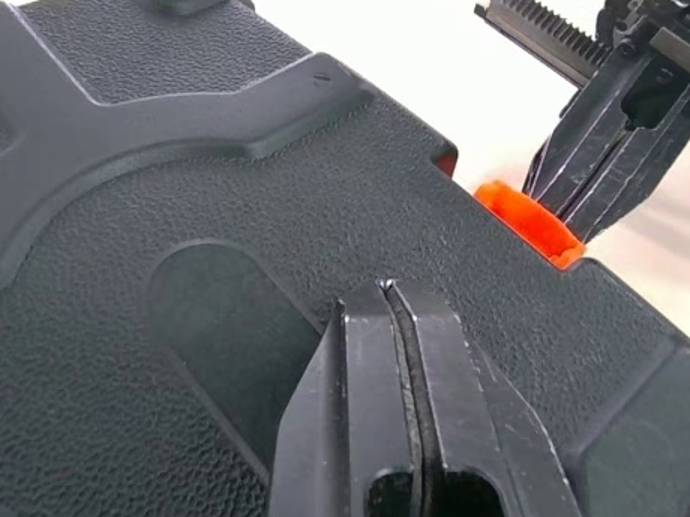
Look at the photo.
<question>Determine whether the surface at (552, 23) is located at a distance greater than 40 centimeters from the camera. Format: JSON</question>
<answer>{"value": false}</answer>
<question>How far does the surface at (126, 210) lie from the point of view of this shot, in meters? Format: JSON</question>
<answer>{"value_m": 0.107}</answer>
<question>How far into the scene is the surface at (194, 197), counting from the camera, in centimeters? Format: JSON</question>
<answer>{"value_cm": 11.2}</answer>
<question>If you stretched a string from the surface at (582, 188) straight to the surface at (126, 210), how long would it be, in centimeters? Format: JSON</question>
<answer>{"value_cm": 11.2}</answer>
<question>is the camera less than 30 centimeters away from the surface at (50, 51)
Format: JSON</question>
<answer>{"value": true}</answer>
